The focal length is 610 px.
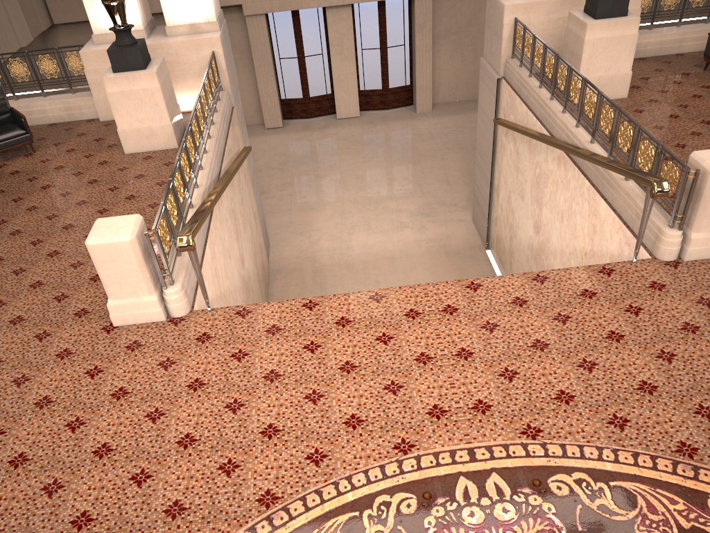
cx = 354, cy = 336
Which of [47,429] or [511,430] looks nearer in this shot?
[511,430]

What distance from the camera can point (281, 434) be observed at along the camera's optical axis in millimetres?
4098

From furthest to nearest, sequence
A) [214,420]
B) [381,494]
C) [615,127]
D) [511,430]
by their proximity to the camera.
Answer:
[615,127] > [214,420] > [511,430] > [381,494]

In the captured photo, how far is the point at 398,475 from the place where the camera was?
378cm

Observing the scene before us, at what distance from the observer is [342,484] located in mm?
3761

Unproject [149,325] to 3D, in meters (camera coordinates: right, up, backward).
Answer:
(-1.73, 0.10, -5.14)

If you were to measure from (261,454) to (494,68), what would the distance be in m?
7.65

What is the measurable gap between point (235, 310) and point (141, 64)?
13.6 ft

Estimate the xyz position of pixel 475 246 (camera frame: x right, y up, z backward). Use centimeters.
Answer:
(218, 164, -1106)

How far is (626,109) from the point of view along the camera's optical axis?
7746 millimetres

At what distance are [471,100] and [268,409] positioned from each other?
47.6ft

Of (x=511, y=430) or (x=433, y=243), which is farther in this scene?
(x=433, y=243)

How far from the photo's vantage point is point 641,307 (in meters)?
4.79

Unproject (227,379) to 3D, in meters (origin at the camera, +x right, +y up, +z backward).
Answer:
(-0.95, -0.32, -4.55)

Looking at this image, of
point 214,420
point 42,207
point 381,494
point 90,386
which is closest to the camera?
point 381,494

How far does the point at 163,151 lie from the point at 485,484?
6299mm

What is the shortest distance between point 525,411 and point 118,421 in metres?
2.82

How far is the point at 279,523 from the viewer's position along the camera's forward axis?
3.59 metres

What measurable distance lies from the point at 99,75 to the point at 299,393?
6.67 metres

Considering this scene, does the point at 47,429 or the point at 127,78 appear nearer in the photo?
the point at 47,429

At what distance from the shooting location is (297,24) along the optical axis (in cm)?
1485

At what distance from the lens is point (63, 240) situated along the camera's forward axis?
6363mm

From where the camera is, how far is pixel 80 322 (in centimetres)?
525
